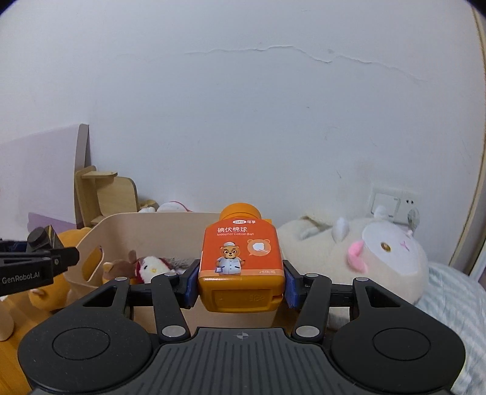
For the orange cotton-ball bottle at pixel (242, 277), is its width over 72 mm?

no

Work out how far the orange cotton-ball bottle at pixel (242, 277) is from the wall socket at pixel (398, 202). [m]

roughly 0.529 m

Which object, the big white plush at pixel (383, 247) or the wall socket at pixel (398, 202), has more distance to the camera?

the wall socket

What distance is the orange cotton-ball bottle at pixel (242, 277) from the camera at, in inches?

roughly 4.4 in

